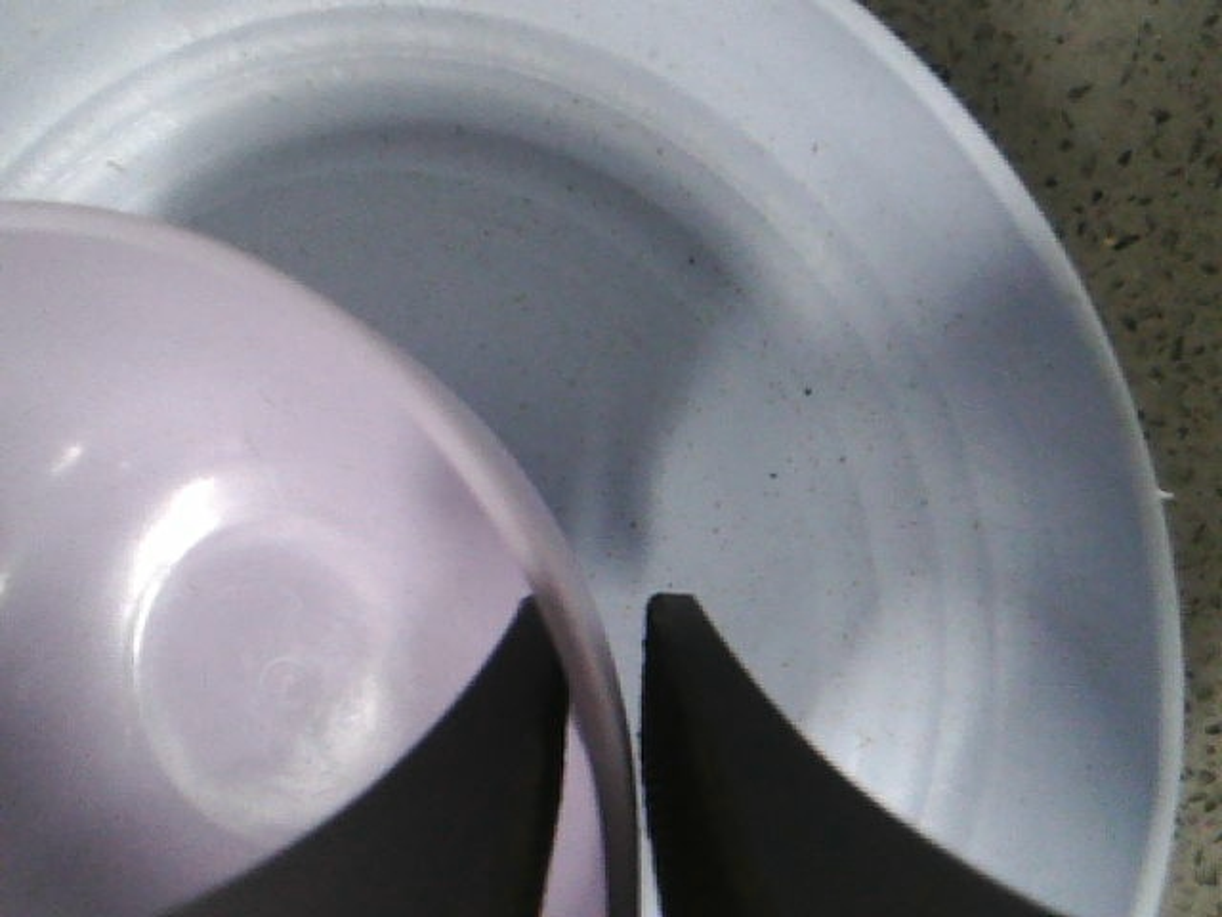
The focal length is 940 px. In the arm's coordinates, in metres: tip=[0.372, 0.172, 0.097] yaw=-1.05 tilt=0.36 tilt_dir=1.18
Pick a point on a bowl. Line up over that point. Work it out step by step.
Bowl: at (273, 545)
Going straight down, the gripper lands at: (613, 663)
Gap right in the image ≈ -0.058 m
Gap up in the image ≈ 0.007 m
Image right, in the arm's axes = (cos(yaw), sin(yaw)) = (cos(-1.05), sin(-1.05)) = (0.498, -0.867)
Image up, in the arm's axes = (-sin(yaw), cos(yaw)) = (0.867, 0.498)
Move = gap right * image right + gap up * image up = -0.058 * (0.498, -0.867) + 0.007 * (0.867, 0.498) = (-0.023, 0.054) m
New position = tip + move = (0.372, 0.172) + (-0.023, 0.054) = (0.349, 0.226) m
Length of the move = sqrt((-0.023)^2 + 0.054^2) = 0.059 m
Lined up already (within 0.02 m)? 0.059 >= 0.02, so no
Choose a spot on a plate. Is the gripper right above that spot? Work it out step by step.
Plate: at (749, 295)
Going straight down, the gripper lands at: (613, 663)
Gap right in the image ≈ 0.014 m
Gap up in the image ≈ 0.047 m
Image right, in the arm's axes = (cos(yaw), sin(yaw)) = (cos(-1.05), sin(-1.05)) = (0.498, -0.867)
Image up, in the arm's axes = (-sin(yaw), cos(yaw)) = (0.867, 0.498)
Move = gap right * image right + gap up * image up = 0.014 * (0.498, -0.867) + 0.047 * (0.867, 0.498) = (0.048, 0.011) m
New position = tip + move = (0.372, 0.172) + (0.048, 0.011) = (0.420, 0.183) m
Length of the move = sqrt(0.048^2 + 0.011^2) = 0.049 m
Lined up (within 0.02 m)? 0.049 >= 0.02, so no
